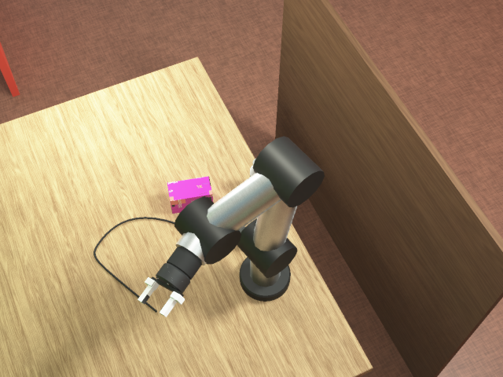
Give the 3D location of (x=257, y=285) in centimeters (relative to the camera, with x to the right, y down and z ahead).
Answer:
(1.6, 26.1, 186.7)

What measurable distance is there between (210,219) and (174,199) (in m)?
0.429

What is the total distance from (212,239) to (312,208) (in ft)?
4.439

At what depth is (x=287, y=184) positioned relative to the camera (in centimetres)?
145.4

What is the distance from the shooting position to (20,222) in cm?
200.0

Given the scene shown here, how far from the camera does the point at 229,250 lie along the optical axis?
161.1 centimetres

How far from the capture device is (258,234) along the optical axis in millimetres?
1666

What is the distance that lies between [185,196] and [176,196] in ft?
0.080

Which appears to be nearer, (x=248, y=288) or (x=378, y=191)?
(x=248, y=288)

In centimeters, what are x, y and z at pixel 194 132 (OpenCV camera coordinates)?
(-17.8, -17.5, 217.1)

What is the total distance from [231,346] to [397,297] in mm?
764

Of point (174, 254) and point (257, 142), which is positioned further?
point (257, 142)

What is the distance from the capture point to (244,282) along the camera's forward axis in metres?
1.872

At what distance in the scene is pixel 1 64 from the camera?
2.943 m

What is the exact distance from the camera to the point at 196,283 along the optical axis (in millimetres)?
1907

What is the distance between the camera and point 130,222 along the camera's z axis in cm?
200.3

